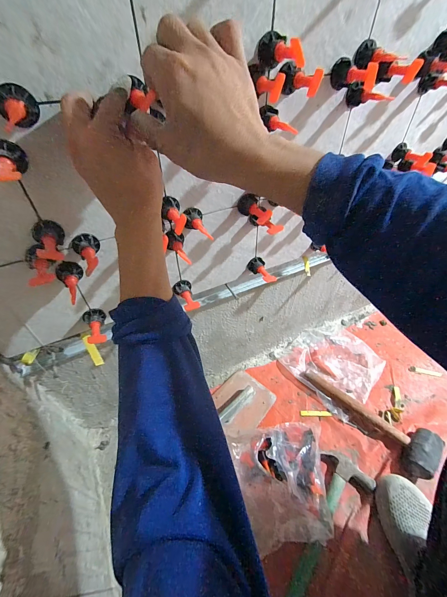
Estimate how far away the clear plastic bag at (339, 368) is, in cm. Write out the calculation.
Edges: (294, 340), (367, 400)
Actual size ≈ 28.4 cm
Size in pixels = √((367 − 294)² + (400 − 340)²) = 94 px
Focal length ≈ 270 px
Distance from the camera = focal length × actual size ÷ size in pixels = 270 × 28.4 ÷ 94 = 81.6 cm
